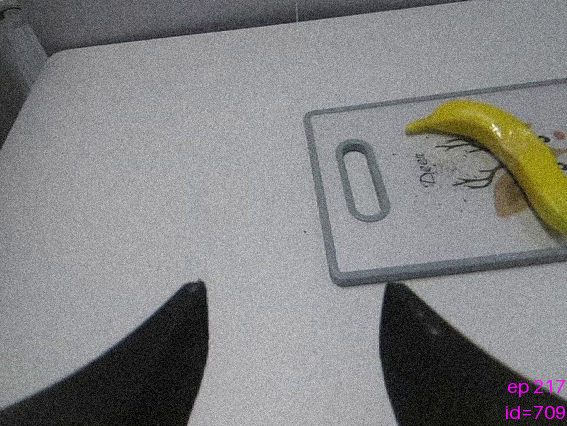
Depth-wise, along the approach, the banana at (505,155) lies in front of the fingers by 30.9 cm.
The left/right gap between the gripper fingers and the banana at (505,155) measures 20.6 cm to the right.
